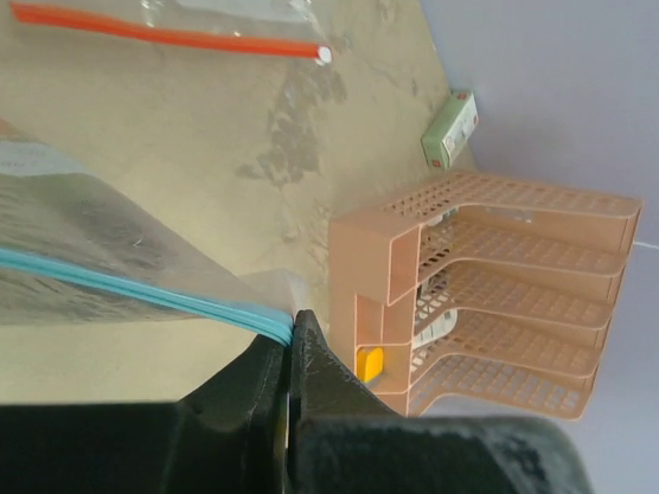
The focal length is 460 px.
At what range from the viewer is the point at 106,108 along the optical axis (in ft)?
1.049

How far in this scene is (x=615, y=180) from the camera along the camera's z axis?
72.1 cm

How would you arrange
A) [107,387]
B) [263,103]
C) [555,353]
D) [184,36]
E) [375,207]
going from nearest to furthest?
1. [184,36]
2. [107,387]
3. [263,103]
4. [375,207]
5. [555,353]

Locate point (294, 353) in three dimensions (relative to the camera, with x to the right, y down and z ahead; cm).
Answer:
(-0.8, 2.4, 10.5)

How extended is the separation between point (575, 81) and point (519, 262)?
244mm

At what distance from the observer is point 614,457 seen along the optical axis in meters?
0.700

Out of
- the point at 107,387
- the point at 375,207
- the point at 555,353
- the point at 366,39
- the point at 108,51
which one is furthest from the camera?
the point at 555,353

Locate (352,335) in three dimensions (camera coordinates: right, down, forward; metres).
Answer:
(0.029, 0.112, 0.587)

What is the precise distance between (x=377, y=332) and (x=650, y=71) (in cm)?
44.0

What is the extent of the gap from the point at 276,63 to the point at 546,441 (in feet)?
1.450

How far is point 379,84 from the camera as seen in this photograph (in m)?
0.559

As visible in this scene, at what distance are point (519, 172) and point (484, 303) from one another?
0.881 feet

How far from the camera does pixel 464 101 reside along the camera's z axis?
683 millimetres

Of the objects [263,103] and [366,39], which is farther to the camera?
[366,39]

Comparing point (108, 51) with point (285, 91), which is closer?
point (108, 51)

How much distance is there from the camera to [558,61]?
1.877 ft

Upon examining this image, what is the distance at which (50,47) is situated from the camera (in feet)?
0.931

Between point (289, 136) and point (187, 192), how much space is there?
12.9cm

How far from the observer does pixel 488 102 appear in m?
0.695

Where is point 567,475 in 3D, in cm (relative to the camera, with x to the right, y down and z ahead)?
(1.6, 1.5, 3.1)

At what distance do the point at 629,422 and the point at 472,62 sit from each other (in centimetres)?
59.2

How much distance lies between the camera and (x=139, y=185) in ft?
1.161

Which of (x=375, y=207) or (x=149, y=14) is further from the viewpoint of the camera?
(x=375, y=207)
